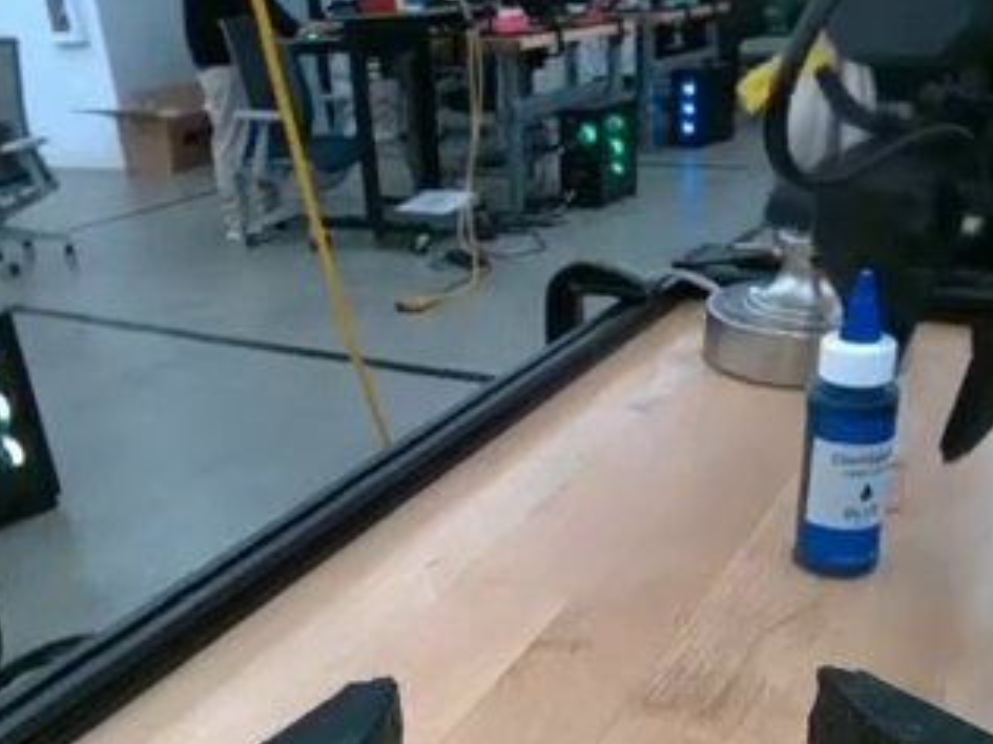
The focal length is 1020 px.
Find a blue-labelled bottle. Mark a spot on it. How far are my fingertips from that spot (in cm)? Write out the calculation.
Where the fingertips would meet: at (598, 699), depth: about 11.0 cm
Blue-labelled bottle: at (849, 452), depth: about 38.6 cm
Forward = object depth - fingertip depth = 38.6 - 11.0 = 27.6 cm
Right of the fingertips: about 12.1 cm
Down from the fingertips: about -4.5 cm
Total distance = sqrt(forward^2 + right^2 + down^2) = sqrt(27.6^2 + 12.1^2 + (-4.5)^2) = 30.5 cm
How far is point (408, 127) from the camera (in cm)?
341.0
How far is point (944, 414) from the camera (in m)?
0.537
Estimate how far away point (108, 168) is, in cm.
447.8
